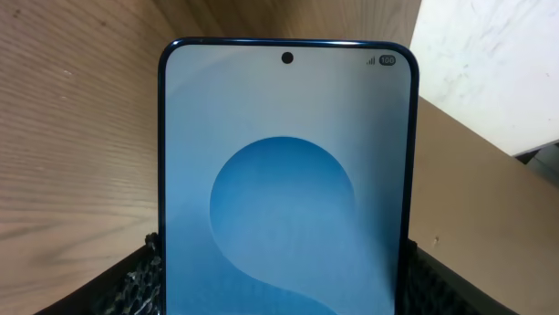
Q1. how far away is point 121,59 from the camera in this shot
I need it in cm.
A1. 19.3 cm or so.

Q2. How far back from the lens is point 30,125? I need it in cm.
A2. Point 30,125 sits about 17.8 cm away.

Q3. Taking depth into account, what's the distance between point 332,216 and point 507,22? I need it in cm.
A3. Around 55.6 cm, point to point.

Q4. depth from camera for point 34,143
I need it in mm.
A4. It's about 187 mm away.

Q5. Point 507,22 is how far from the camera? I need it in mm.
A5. It's 459 mm away.

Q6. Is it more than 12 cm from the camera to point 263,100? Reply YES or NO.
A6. NO

